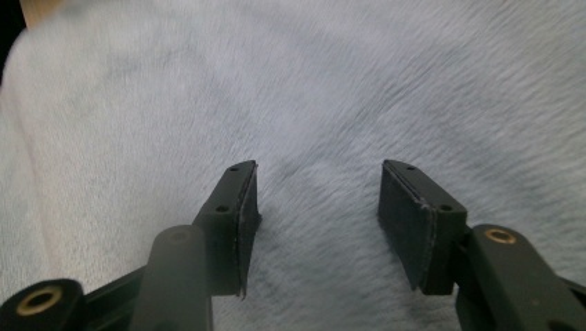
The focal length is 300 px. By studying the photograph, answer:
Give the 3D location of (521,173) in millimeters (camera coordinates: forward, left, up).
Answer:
(120, -93, -3)

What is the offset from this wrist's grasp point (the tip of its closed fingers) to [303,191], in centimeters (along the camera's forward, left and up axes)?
(2.8, 0.4, -0.6)

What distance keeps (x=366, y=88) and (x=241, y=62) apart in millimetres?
81

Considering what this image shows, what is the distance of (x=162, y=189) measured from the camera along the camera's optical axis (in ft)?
0.53

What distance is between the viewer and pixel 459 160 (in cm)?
13.0

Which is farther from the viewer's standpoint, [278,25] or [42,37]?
[42,37]

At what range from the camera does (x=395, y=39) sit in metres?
0.16

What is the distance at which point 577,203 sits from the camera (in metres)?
0.11

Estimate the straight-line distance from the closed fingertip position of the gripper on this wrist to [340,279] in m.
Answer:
0.04

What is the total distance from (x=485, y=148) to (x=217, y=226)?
0.12 metres

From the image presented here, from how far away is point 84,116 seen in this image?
200 mm

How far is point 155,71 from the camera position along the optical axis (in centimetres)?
20.3

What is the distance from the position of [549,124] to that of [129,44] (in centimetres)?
25.8

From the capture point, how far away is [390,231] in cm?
9.5

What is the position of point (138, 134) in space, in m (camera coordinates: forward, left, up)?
(0.182, 0.093, 0.019)

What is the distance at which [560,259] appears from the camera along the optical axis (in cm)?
10.7

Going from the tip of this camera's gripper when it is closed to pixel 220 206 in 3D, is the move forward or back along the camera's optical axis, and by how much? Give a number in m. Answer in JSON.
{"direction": "back", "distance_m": 0.038}

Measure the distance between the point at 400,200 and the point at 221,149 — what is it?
0.350 feet

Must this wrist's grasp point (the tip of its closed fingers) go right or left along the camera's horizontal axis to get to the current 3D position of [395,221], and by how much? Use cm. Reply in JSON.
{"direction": "right", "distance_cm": 2.2}

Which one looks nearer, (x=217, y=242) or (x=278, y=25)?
(x=217, y=242)

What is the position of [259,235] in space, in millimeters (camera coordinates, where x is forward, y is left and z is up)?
(134, 15, -31)

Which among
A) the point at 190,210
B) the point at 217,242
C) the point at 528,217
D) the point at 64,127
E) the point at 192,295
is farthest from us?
the point at 64,127

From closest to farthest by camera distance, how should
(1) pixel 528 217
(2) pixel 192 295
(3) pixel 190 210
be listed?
(2) pixel 192 295
(1) pixel 528 217
(3) pixel 190 210

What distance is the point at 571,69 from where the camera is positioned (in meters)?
0.13

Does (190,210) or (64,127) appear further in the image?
(64,127)

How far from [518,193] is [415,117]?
0.05 m

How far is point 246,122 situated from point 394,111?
0.08 meters
